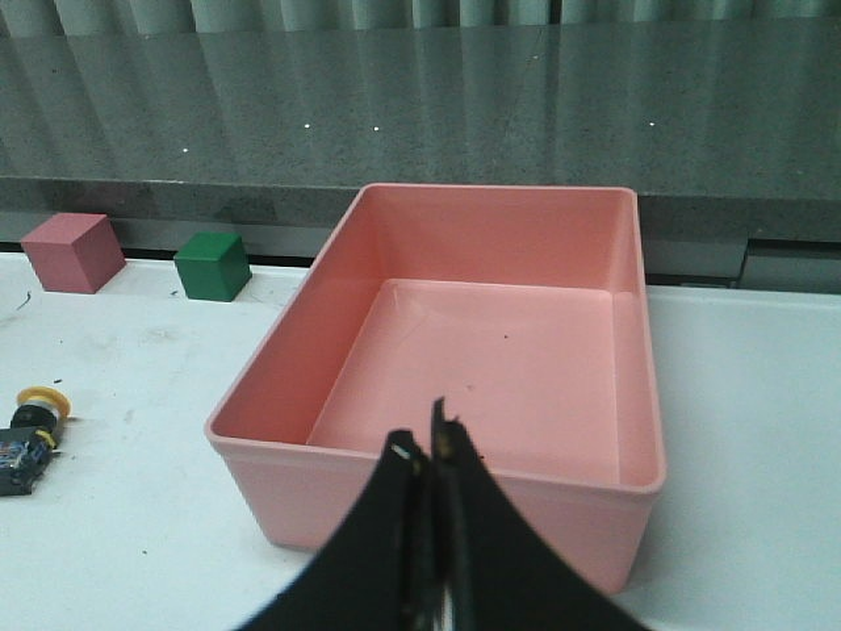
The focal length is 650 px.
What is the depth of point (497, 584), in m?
0.069
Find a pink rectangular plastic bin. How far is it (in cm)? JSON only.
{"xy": [494, 299], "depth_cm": 59.6}
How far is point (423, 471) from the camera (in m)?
0.098
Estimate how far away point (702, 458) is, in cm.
43.6
